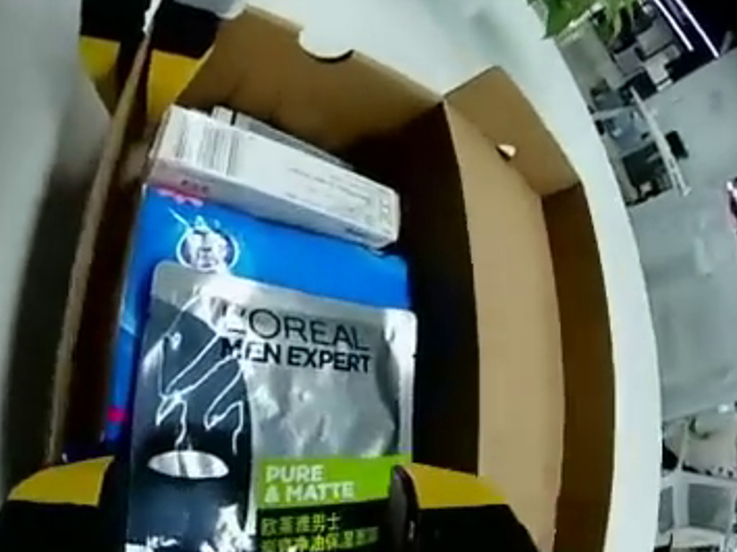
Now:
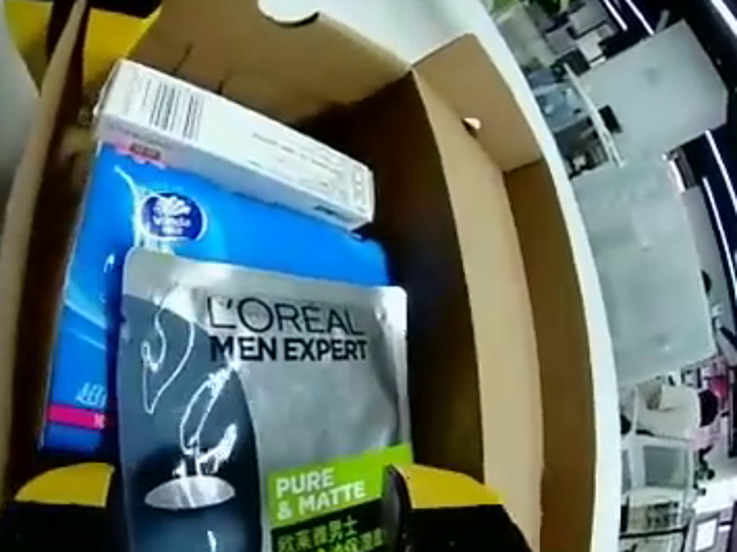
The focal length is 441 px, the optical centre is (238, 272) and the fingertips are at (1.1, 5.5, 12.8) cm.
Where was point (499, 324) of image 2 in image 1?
[515, 343]
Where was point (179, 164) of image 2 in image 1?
[220, 198]
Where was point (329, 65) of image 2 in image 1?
[364, 96]
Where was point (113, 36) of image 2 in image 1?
[171, 73]
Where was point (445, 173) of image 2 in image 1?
[465, 199]
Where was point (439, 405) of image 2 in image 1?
[446, 422]
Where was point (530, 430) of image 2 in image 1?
[547, 446]
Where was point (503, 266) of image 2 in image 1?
[530, 288]
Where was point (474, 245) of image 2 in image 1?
[490, 268]
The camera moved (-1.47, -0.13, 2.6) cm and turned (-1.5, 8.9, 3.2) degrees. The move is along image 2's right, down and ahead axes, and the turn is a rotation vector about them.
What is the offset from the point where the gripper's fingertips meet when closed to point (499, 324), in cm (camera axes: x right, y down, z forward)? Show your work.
Same point in image 1: (515, 343)
Lens distortion: too large to triangulate
Depth by eye ≈ 18.2 cm
Right of the camera ≈ 12.4 cm
Down from the camera ≈ 2.5 cm
From the fingertips = (right, down, depth) - fingertips = (12.4, 2.5, 18.2) - (1.1, 5.5, 12.8) = (11.3, -3.0, 5.4) cm
Would the fingertips close on that exact spot? no
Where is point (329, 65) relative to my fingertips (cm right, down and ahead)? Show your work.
Same point in image 1: (364, 96)
Lens distortion: too large to triangulate
Depth by eye ≈ 19.0 cm
Right of the camera ≈ 4.3 cm
Down from the camera ≈ -9.9 cm
From the fingertips = (right, down, depth) - fingertips = (4.3, -9.9, 19.0) - (1.1, 5.5, 12.8) = (3.2, -15.4, 6.2) cm
Would the fingertips close on that exact spot? no
